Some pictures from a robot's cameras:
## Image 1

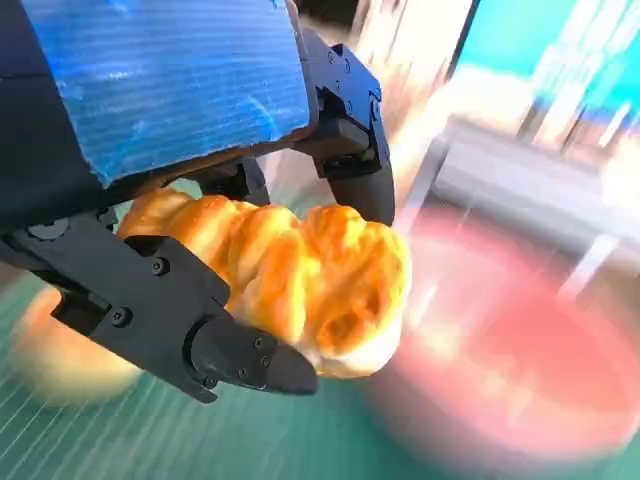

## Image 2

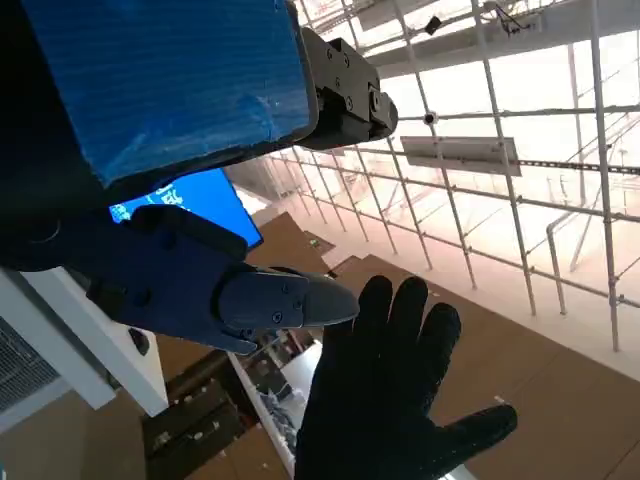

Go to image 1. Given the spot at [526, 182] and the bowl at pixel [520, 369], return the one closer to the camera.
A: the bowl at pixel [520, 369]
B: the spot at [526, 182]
A
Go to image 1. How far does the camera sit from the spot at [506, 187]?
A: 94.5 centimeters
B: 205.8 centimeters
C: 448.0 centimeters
A
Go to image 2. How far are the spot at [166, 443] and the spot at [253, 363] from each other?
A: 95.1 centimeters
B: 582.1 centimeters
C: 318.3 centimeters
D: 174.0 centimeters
A
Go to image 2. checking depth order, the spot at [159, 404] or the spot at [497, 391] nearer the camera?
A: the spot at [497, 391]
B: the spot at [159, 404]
B
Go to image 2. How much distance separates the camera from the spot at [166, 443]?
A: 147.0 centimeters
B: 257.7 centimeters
B
